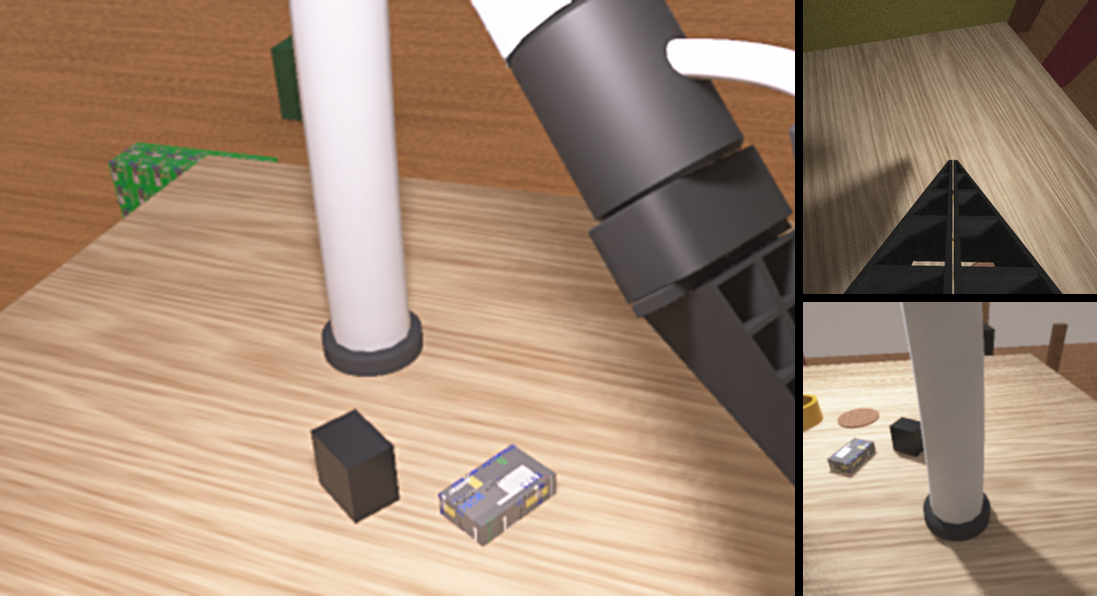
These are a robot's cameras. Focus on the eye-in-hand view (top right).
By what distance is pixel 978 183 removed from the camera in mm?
337

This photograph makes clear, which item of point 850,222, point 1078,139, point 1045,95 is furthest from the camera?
point 1045,95

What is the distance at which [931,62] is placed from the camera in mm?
469

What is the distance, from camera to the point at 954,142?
37.0 centimetres

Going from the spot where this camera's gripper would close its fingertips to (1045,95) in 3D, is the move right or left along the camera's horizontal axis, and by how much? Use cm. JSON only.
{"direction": "right", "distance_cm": 29.2}

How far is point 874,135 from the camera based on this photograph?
0.358 m

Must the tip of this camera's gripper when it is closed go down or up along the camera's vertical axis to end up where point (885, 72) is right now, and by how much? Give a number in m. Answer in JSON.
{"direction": "up", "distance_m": 0.240}

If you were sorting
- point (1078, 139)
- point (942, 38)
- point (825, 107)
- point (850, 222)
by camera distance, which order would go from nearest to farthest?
point (850, 222)
point (825, 107)
point (1078, 139)
point (942, 38)

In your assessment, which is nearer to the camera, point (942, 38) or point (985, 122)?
point (985, 122)

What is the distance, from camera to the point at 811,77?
1.335 ft

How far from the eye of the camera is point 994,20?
1.871 feet

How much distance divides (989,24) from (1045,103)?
1.271ft

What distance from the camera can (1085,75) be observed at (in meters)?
1.914

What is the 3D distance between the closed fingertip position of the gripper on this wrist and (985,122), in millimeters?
287

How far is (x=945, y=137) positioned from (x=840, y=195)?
254mm

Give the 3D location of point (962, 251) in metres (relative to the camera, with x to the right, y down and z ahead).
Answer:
(0.006, 0.053, 0.075)

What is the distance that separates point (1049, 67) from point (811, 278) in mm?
2395

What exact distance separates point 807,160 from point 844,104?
156 millimetres

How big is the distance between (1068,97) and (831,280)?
2.340ft

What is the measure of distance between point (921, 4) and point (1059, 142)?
55.9cm

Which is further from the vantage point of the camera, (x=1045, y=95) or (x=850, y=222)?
(x=1045, y=95)

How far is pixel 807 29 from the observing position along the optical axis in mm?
397

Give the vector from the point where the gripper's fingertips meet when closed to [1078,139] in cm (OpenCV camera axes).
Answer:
(34.8, -4.1, 26.3)

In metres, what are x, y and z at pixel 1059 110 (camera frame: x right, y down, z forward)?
(0.325, -0.108, 0.440)

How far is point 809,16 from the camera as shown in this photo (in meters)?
0.377

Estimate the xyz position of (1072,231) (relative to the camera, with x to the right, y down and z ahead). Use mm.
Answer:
(259, 179, 316)

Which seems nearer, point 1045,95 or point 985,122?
point 985,122
